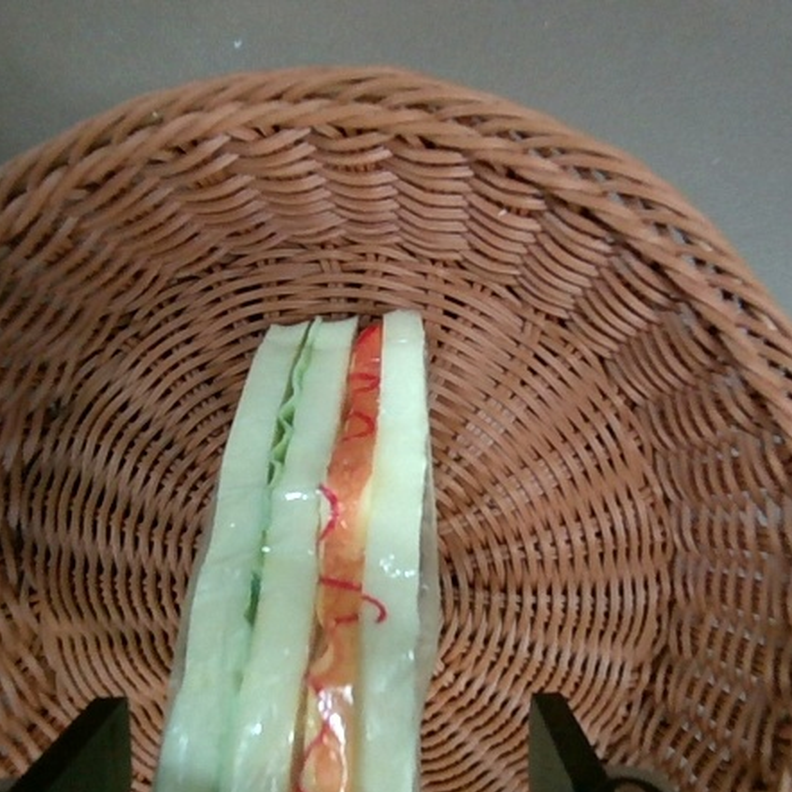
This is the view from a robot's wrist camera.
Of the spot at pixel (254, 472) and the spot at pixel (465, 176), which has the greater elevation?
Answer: spot at pixel (254, 472)
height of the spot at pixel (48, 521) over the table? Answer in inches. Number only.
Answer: 0.6
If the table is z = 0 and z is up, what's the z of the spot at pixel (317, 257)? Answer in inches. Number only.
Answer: 0.7
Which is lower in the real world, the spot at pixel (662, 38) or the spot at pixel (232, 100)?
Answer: spot at pixel (662, 38)
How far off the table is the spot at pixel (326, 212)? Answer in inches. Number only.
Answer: 1.1
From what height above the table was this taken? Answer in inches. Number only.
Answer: 9.2
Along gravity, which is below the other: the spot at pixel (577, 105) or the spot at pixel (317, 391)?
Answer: spot at pixel (577, 105)
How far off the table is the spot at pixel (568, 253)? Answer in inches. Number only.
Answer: 1.6
